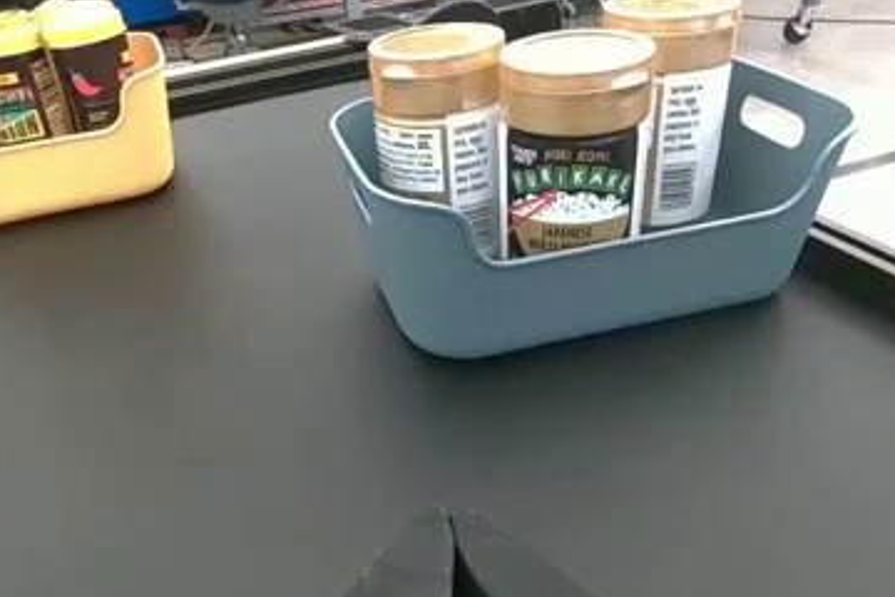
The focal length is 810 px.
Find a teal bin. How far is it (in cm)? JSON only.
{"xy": [481, 307], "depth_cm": 31.9}
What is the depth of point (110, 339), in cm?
39.1
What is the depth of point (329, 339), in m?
0.371
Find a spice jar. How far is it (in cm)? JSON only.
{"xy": [575, 73], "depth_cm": 28.5}
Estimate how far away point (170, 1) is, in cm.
358.2
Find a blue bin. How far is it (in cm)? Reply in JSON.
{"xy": [150, 1], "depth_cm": 355.8}
